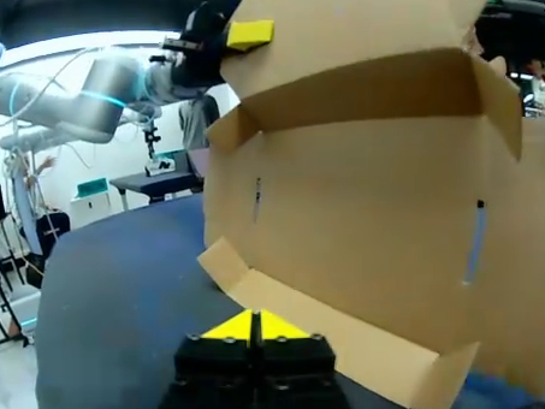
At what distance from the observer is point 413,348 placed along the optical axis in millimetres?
125

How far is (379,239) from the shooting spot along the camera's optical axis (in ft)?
0.51

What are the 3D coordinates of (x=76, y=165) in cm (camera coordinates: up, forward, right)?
(46.7, 216.9, -217.5)

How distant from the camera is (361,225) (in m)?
0.17

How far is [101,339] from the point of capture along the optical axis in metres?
0.16

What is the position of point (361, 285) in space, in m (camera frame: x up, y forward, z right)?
(-0.057, 0.165, 0.064)

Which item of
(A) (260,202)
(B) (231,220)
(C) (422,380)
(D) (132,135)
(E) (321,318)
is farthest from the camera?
(D) (132,135)

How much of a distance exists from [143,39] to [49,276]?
10.709 ft

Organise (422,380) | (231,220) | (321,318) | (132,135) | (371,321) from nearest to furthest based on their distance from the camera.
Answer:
(422,380) → (371,321) → (321,318) → (231,220) → (132,135)

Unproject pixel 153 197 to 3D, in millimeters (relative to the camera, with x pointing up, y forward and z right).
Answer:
(38, 1199, -613)

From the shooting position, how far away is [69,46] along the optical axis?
173.4 centimetres

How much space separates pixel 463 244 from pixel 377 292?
0.225 ft

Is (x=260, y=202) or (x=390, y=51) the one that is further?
(x=260, y=202)

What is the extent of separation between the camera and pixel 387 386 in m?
0.11

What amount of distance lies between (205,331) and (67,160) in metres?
2.98

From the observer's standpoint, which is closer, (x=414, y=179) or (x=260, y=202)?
(x=414, y=179)

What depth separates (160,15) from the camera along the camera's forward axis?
2.43 meters

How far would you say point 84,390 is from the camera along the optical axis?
0.334 ft

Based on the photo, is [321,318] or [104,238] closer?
[321,318]

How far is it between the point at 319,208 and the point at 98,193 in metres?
2.72

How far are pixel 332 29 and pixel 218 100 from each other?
12.388 feet

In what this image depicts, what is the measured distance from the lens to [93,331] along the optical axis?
6.52 inches

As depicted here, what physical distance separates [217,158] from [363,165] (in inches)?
7.28
